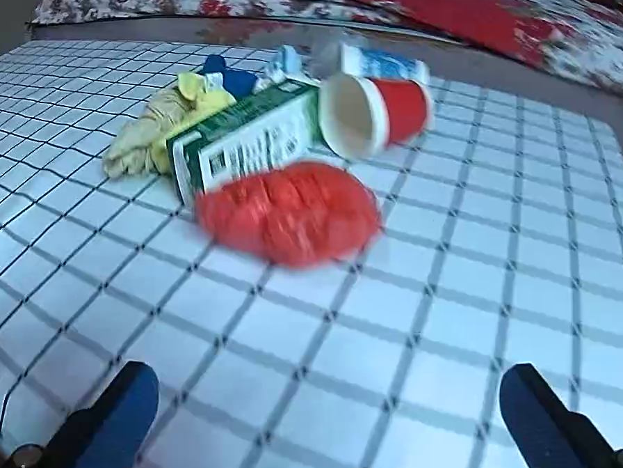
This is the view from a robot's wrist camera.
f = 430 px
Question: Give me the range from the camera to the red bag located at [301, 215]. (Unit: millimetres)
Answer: 227mm

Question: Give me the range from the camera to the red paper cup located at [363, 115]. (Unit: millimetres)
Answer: 315mm

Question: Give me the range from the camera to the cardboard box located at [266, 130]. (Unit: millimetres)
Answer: 297mm

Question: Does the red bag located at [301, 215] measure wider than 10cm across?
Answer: No

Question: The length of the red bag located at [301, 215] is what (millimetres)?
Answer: 97mm

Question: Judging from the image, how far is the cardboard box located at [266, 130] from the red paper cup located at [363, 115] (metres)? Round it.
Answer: 0.07m

